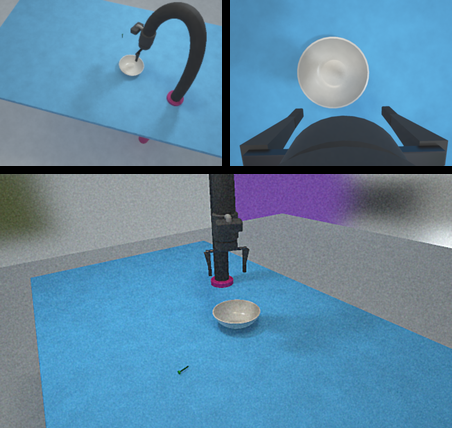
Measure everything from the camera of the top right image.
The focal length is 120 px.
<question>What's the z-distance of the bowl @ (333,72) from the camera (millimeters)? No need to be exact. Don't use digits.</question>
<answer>Two hundred eighty-four millimetres.</answer>
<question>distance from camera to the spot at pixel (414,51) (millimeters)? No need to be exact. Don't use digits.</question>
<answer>Two hundred seventy-nine millimetres.</answer>
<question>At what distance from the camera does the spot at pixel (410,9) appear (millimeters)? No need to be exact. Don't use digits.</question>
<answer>Two hundred sixty-five millimetres.</answer>
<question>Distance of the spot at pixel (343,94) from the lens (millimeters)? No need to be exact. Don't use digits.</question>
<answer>Two hundred eighty millimetres.</answer>
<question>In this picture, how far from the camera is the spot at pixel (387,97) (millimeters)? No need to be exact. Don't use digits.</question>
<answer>Two hundred ninety-seven millimetres.</answer>
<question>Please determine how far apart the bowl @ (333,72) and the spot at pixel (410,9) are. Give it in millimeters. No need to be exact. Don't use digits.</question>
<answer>Two hundred sixteen millimetres.</answer>
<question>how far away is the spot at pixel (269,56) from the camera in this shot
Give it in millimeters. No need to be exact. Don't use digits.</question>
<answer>Two hundred eighty-two millimetres.</answer>
